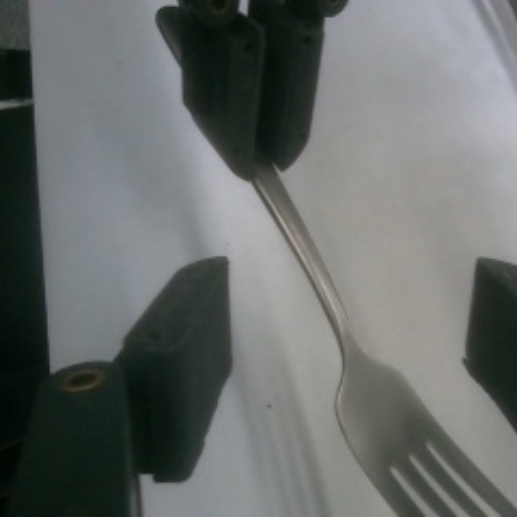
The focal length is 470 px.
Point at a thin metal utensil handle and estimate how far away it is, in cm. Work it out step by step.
Location: (268, 184)
Edges: (258, 165), (356, 353)
Size in pixels = √((356 − 258)² + (353 − 165)²) = 212 px
Physical size ≈ 6.0 cm
Depth = focal length × physical size / size in pixels = 470 × 6.0 / 212 = 13.3 cm
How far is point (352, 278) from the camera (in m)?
0.19
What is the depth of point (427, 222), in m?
0.21
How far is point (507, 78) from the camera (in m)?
0.26
